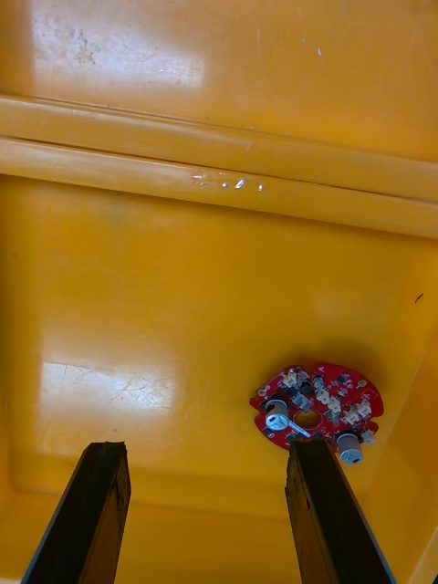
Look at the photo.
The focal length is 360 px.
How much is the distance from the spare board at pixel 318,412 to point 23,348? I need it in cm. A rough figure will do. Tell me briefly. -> Approximately 22 centimeters.
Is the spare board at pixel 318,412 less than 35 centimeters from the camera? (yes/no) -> yes
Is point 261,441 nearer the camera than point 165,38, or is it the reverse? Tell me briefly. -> Going with point 165,38.
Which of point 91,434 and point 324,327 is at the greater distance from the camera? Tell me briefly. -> Point 91,434 lies farther out.
